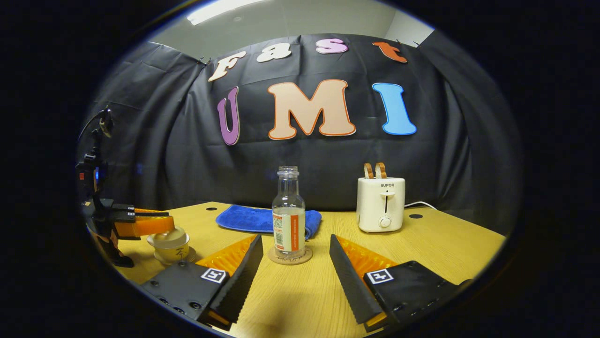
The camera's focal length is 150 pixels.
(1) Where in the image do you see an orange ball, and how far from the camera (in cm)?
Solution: I can't spot any orange ball.
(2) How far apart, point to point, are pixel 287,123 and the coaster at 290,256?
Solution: 57.2 centimeters.
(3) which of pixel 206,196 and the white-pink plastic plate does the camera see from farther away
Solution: I can't find the white-pink plastic plate in this picture.
